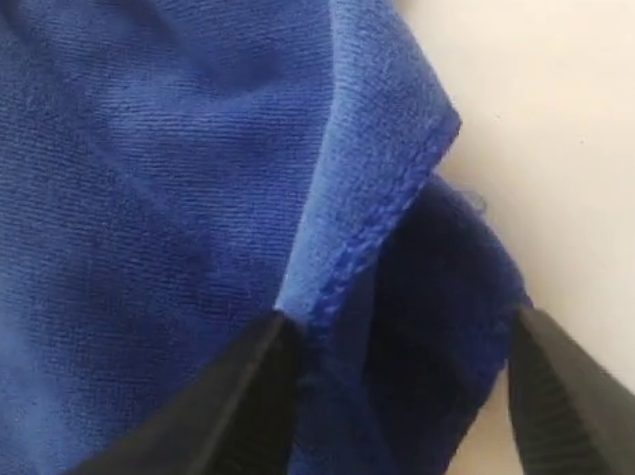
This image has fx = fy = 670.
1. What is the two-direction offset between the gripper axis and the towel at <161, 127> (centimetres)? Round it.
Left: 6 cm and up: 3 cm.
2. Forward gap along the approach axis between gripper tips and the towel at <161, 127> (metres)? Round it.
Around 0.05 m.
